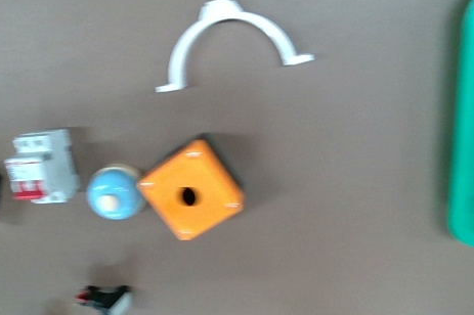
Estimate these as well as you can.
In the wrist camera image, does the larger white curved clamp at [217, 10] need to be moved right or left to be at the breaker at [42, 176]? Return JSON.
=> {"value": "left"}
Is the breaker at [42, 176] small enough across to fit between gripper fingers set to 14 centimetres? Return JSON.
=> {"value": true}
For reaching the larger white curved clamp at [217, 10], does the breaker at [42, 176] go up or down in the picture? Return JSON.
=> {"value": "up"}
